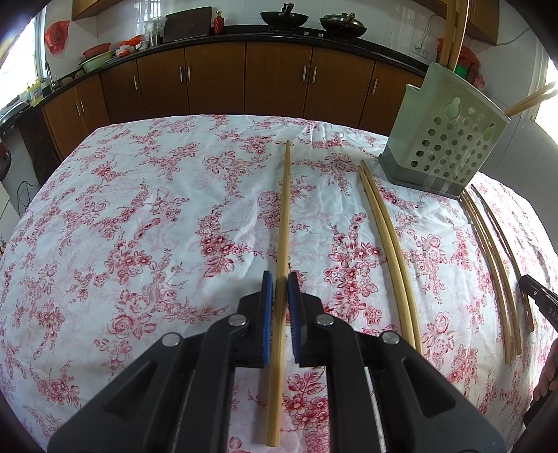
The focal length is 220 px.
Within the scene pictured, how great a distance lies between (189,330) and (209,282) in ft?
0.109

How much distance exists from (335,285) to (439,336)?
3.72 inches

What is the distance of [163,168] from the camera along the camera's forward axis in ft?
0.637

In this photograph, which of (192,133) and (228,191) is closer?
(228,191)

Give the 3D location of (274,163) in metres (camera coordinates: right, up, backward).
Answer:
(-0.003, 0.064, -0.209)

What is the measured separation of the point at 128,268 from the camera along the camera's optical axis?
123 millimetres

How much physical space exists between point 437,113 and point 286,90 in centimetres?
120.4

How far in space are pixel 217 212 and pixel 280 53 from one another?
4.013 ft

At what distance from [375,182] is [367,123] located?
1.295m

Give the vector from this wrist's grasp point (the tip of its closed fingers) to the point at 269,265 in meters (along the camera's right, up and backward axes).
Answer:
(-0.005, 0.010, -0.007)

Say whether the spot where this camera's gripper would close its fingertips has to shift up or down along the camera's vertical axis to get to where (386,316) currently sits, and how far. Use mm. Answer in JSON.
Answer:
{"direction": "down", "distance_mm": 24}

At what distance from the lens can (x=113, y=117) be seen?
1.153 meters

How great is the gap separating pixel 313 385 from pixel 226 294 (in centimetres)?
7.4

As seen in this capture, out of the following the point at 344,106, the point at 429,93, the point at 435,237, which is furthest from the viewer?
the point at 344,106

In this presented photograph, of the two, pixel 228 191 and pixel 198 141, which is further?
pixel 198 141

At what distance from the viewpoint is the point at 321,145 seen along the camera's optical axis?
0.793 feet

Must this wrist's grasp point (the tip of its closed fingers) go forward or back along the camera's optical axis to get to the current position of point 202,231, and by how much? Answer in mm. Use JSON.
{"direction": "forward", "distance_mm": 19}

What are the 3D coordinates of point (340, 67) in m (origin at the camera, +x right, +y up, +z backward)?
(0.363, 0.926, -0.946)

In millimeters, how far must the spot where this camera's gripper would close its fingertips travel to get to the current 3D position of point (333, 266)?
40

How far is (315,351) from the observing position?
0.062 meters

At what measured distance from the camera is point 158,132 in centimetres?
24.5

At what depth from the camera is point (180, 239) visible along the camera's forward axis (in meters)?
0.143

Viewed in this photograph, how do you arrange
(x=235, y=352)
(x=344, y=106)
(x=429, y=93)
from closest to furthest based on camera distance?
(x=235, y=352) < (x=429, y=93) < (x=344, y=106)

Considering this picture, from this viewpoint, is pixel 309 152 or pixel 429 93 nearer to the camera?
pixel 429 93

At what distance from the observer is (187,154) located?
21.1cm

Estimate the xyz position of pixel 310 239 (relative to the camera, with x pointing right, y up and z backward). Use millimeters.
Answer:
(24, -9, -154)

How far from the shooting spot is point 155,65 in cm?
90.3
